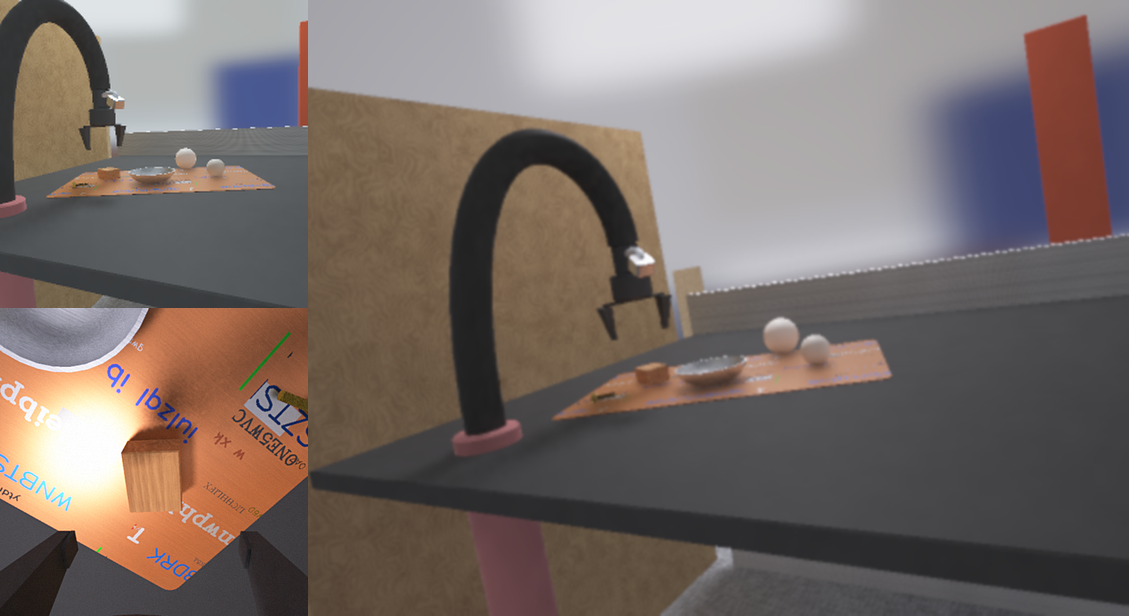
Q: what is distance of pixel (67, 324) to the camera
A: 0.177m
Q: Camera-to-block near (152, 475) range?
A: 0.193m
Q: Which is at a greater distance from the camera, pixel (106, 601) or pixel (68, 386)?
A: pixel (106, 601)
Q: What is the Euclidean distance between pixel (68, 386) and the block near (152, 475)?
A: 0.093m
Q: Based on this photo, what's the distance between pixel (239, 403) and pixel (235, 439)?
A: 0.029m
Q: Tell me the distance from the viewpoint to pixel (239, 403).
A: 0.190m
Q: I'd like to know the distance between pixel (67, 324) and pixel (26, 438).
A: 0.097m
